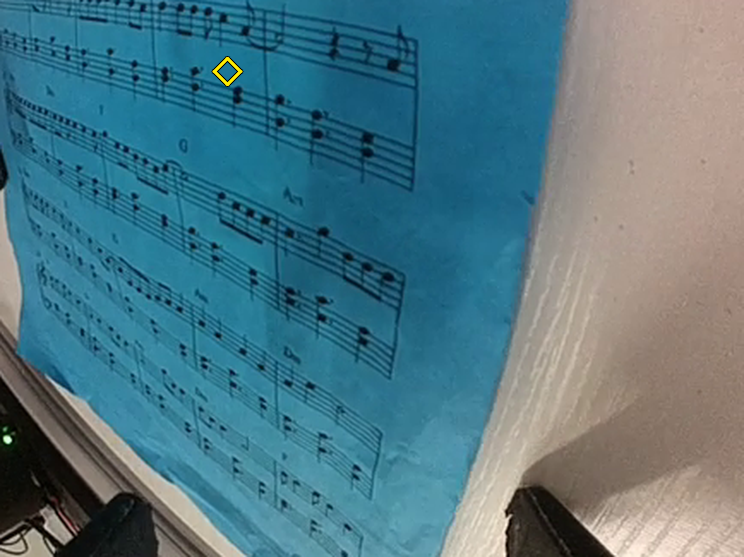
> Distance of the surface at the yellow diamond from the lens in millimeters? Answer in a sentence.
The surface at the yellow diamond appears at a camera distance of 106 mm.
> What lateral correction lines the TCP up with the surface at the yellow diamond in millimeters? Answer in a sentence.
Measured sideways from the fingers, the position of the surface at the yellow diamond is 19 mm to the left.
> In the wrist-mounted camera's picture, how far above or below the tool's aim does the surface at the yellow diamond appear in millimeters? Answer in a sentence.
The vertical component of the surface at the yellow diamond's offset from the gripper axis, in the wrist image, is 67 mm up.
